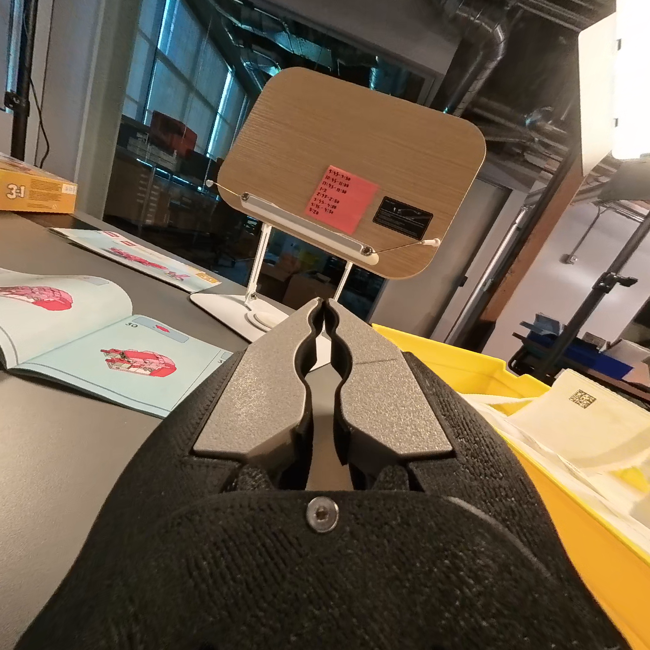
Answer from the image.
Checking: how far is the yellow bin seen at 457,355 from my camera right now? (Unit: feet)
Answer:
1.1
what depth is the wooden book stand seen at 351,158 at
(Unit: feet)
Answer:
1.3
Range to pixel 265,263? (Unit: feet)
Answer:
10.0
Between pixel 568,124 and the yellow box seen at 35,193, which is at greater depth?
Answer:
pixel 568,124
How far away does pixel 138,188 sit from the point where this was shot? (Unit: feet)
Answer:
10.6
Would you say pixel 487,101 or pixel 506,173 is farther from the camera?
Answer:
pixel 506,173
The wooden book stand seen at 351,158 and the yellow box seen at 35,193: distance? (Unit: feet)
Answer:
1.7
